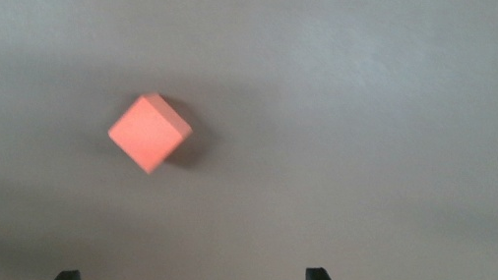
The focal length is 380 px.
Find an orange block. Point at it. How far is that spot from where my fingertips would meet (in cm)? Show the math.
Where the fingertips would meet: pixel (194, 273), depth: about 16.4 cm
Orange block: pixel (151, 129), depth: about 40.9 cm
Ahead = object depth - fingertip depth = 40.9 - 16.4 = 24.5 cm
Right of the fingertips: about -6.3 cm
Down from the fingertips: about -6.6 cm
Straight-line distance = sqrt(ahead^2 + right^2 + down^2) = sqrt(24.5^2 + (-6.3)^2 + (-6.6)^2) = 26.1 cm
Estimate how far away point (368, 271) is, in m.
0.470
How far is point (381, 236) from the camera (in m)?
0.460
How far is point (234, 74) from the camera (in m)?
0.445
